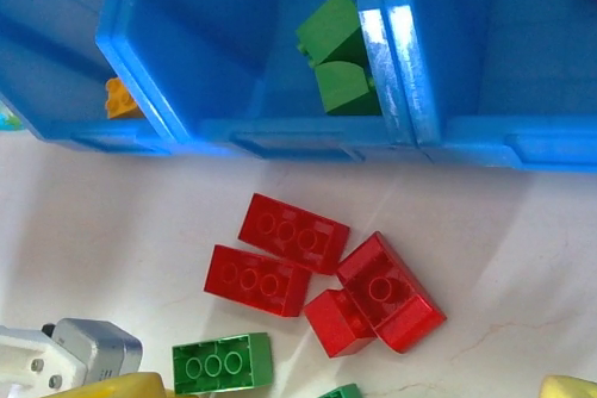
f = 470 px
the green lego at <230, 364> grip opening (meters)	0.031
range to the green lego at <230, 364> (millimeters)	287
